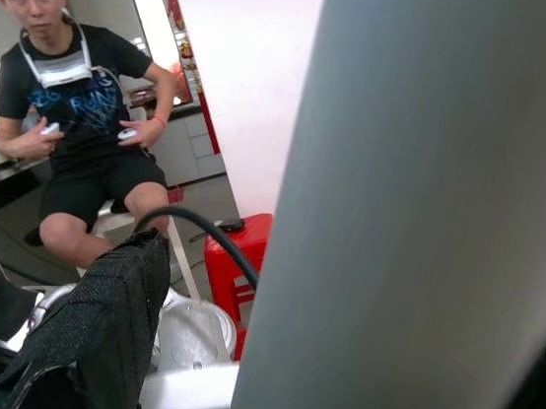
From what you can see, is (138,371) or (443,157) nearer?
(443,157)

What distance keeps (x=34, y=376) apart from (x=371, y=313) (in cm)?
4.8

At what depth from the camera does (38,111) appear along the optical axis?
3.699 ft

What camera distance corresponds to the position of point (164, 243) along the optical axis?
105mm

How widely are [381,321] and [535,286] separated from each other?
21mm

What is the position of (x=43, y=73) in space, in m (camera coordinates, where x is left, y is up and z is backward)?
(0.635, 0.363, -1.075)

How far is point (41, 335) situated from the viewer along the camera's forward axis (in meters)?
0.064

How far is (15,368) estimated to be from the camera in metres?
0.058

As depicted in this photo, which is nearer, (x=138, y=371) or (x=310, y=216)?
(x=310, y=216)

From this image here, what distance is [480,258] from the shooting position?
5.2 centimetres

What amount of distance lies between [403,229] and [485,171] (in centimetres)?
1.1

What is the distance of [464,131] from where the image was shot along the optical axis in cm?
4.6

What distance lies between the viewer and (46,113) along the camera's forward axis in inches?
44.44

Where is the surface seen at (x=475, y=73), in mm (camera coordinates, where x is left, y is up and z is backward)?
(-22, 15, -45)

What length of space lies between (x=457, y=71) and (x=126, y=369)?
70 mm

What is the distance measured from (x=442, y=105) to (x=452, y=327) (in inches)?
1.18

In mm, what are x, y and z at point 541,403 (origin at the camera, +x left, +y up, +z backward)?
(-41, -30, -62)

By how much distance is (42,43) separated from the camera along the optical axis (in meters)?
1.039

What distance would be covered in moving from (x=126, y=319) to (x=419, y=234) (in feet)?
0.175

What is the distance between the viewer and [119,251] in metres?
0.091
